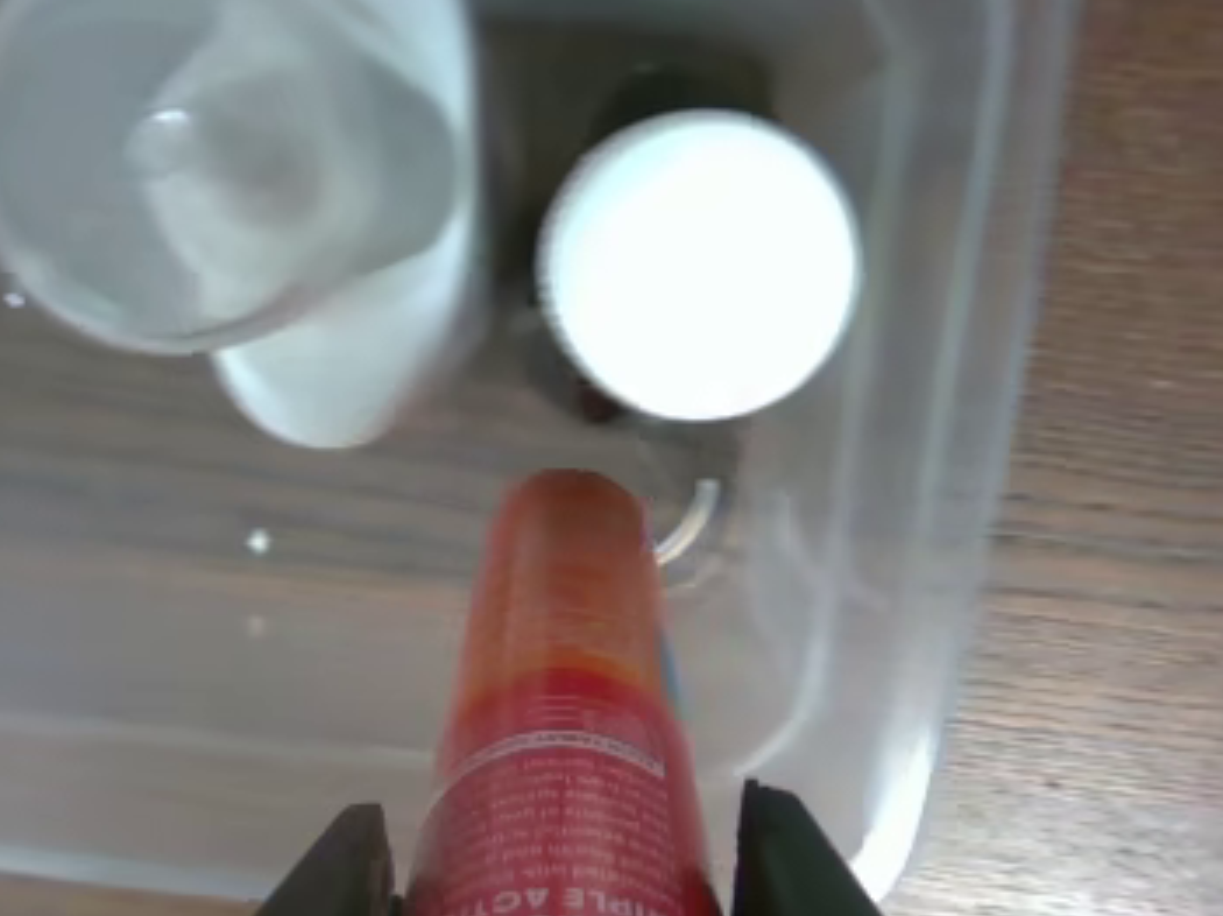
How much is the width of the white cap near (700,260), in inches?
About 1.2 inches across.
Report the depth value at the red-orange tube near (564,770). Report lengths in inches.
It's about 3.7 inches away.
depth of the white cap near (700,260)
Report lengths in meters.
Maybe 0.108 meters.
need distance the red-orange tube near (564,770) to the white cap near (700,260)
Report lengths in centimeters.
Approximately 4.9 centimeters.
